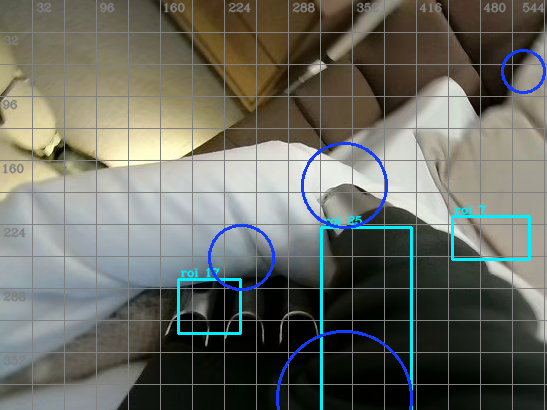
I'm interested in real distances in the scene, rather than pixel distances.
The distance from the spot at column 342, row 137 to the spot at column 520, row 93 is 313 millimetres.
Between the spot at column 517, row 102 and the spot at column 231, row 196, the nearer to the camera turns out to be the spot at column 231, row 196.
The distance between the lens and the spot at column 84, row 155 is 486 millimetres.
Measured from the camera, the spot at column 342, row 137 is 536 millimetres away.
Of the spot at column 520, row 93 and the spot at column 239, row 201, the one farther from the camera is the spot at column 520, row 93.
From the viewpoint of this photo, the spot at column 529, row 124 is 429 millimetres away.
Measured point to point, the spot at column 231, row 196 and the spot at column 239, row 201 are 3 millimetres apart.
